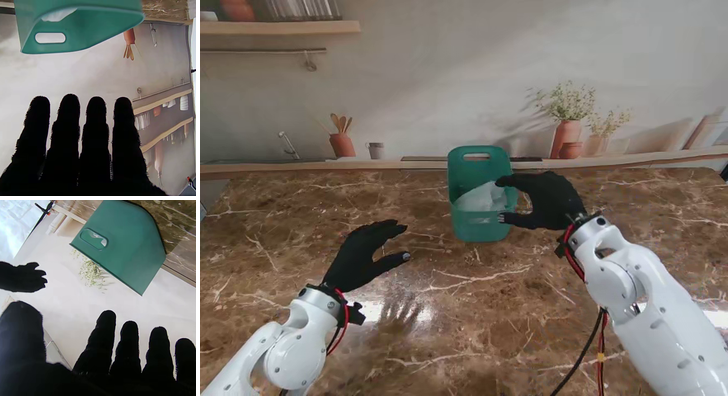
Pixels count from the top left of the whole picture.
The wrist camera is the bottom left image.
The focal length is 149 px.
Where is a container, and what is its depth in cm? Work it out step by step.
Pixel: (122, 246)
Edge pixels: (105, 270), (147, 211)
Apparent size = sqrt((147 - 105)^2 + (270 - 211)^2) = 72 px
True size ≈ 14.5 cm
Distance = focal length * true size / apparent size = 149 * 14.5 / 72 = 30.0 cm
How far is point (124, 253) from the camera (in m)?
0.30
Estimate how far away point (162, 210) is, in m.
0.26
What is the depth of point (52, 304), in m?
0.84
